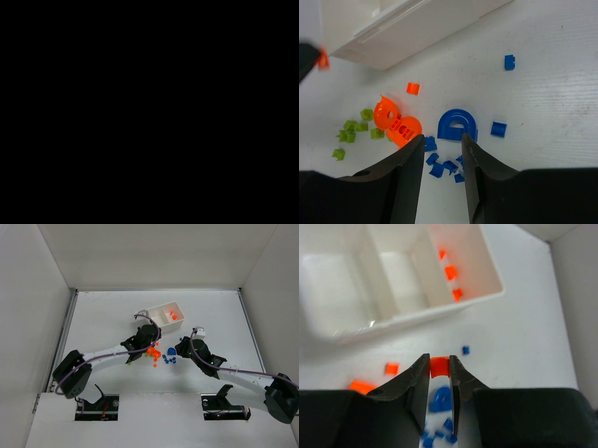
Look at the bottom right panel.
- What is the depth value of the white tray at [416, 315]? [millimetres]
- 201 mm
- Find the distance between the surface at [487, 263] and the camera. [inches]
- 11.9 in
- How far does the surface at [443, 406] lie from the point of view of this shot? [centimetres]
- 28.1 cm
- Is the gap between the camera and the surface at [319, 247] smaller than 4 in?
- no
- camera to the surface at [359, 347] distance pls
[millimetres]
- 250 mm
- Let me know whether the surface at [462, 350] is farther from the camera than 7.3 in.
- yes
